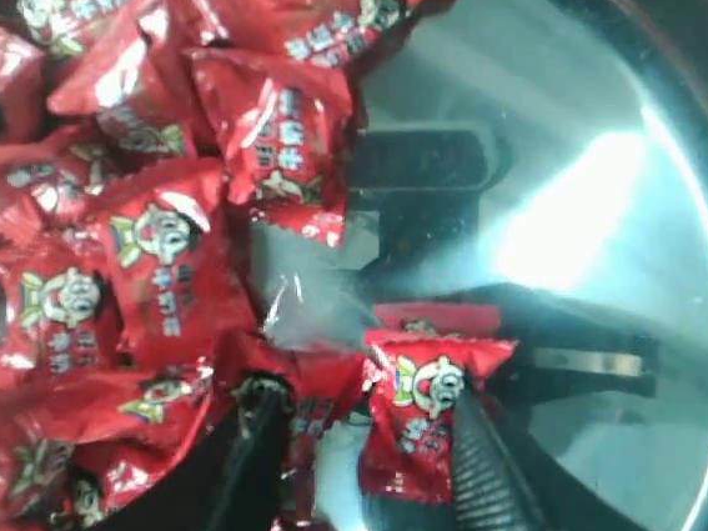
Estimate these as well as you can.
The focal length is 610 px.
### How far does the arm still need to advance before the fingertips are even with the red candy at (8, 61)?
1.1 centimeters

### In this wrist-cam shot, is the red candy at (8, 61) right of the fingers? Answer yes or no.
no

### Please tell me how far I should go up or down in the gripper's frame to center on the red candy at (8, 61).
6.8 centimeters up

